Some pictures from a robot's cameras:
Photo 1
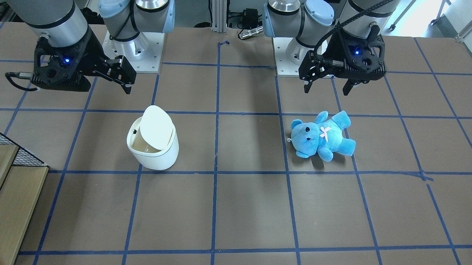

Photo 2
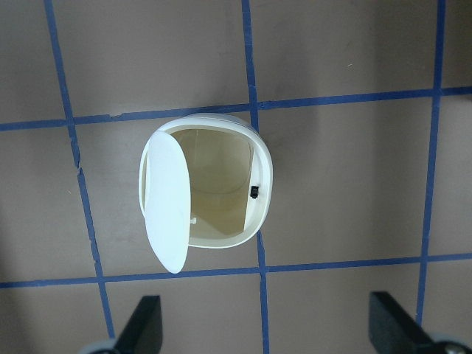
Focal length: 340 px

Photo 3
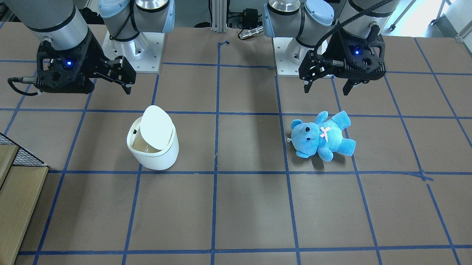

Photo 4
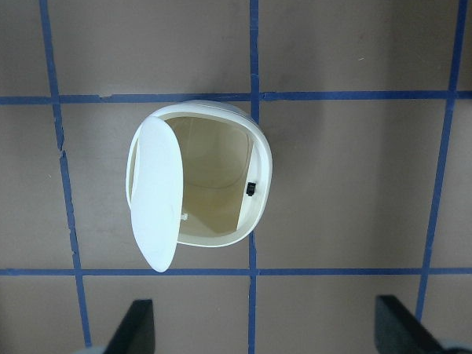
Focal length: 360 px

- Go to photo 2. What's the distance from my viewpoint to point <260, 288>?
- 521 mm
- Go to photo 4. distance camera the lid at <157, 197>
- 275 mm
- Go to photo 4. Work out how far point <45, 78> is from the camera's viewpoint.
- 436 mm
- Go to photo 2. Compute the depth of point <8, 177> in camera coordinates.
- 475 mm
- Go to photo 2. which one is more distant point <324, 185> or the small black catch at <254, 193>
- point <324, 185>
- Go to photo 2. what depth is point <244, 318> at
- 536 mm
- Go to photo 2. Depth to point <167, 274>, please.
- 517 mm
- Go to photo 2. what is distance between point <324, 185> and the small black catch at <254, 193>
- 176 mm
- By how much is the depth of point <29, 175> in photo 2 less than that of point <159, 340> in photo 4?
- 74 mm
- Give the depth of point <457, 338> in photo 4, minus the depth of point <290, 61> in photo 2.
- 107 mm
